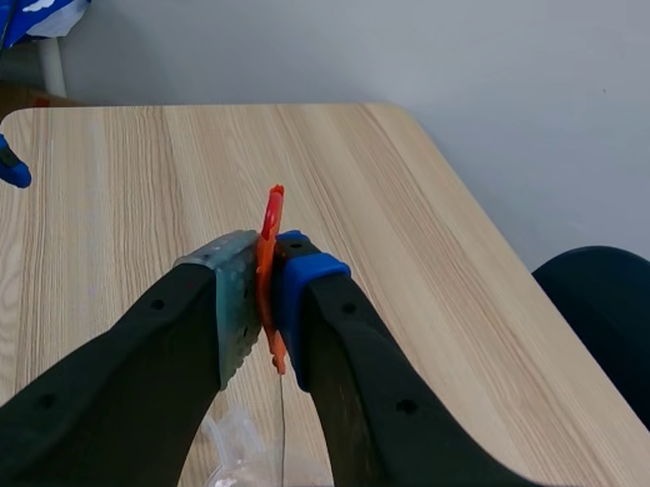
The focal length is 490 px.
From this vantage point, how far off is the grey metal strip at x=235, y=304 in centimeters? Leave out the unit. 11.3
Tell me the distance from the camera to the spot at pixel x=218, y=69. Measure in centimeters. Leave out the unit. 83.3
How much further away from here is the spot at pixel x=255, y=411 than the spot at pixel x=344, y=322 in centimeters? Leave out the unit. 33.1
